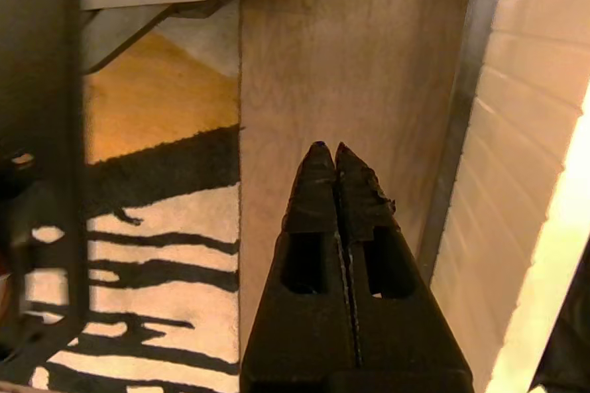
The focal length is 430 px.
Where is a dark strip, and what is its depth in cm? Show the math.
Position in the image: (156, 272)
Edges: (114, 273), (238, 277)
Apparent size = √((238 − 114)² + (277 − 273)²) = 124 px
Physical size ≈ 21.1 cm
Distance = focal length × physical size ÷ apparent size = 430 × 21.1 ÷ 124 = 73.2 cm
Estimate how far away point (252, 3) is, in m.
0.531
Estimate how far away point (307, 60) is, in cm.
54.9
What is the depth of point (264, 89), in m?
0.569
